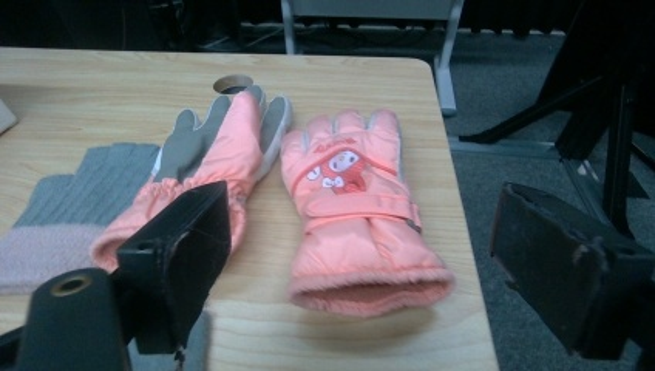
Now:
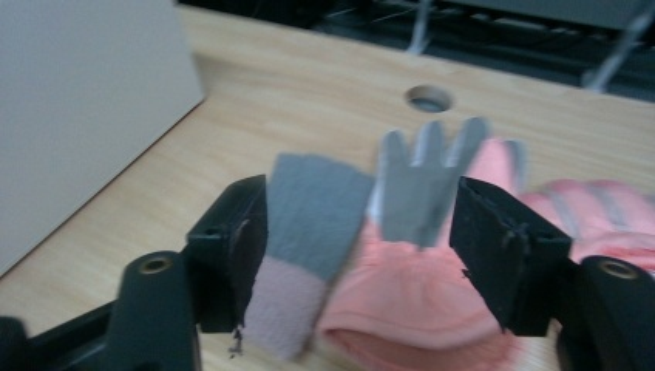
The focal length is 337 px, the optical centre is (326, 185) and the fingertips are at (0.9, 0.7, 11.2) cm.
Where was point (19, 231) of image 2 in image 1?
out of view
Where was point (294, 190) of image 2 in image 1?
[96, 172]
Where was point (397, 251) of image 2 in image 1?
[161, 186]
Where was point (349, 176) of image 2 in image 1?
[150, 151]
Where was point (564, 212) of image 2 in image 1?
[305, 135]
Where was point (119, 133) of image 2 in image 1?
out of view
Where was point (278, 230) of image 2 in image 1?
[76, 203]
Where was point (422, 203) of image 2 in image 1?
[191, 151]
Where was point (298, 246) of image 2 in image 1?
[92, 210]
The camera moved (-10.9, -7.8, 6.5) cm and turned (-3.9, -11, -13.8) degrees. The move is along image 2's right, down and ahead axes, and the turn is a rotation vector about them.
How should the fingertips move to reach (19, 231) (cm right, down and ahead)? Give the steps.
In image 1: out of view, so can't triangulate
Estimated depth: about 22.6 cm
Right of the camera: about -20.8 cm
Down from the camera: about 3.1 cm
Offset = (right, down, depth) - fingertips = (-20.8, 3.1, 22.6) - (0.9, 0.7, 11.2) = (-21.7, 2.4, 11.4) cm
Between the fingers? no
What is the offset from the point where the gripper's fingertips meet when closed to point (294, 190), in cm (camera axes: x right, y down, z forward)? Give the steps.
In image 1: (96, 172)
Lens distortion: small
Without the rotation = (96, 172) rotated by (3.9, 11, 13.8) degrees = (190, 109)
Shift in x = 190 - 294 = -104 px
Pixels from centre = 190 - 326 = -136 px
Depth = (focal length * move right - pixels from centre * move ahead) / shift = (337 * (-10.9) - (-136) * 6.5) / (-104) = (-3673.3 - (-884)) / (-104) = -2789.3 / (-104) = 26.8 cm
Right of the camera = (x - centre x) * depth / focal length = (294 - 326) * 26.8 / 337 = -2.5 cm
Down from the camera = (y - centre y) * depth / focal length = (190 - 185) * 26.8 / 337 = 0.4 cm
Offset = (right, down, depth) - fingertips = (-2.5, 0.4, 26.8) - (0.9, 0.7, 11.2) = (-3.4, -0.3, 15.6) cm
Between the fingers? no
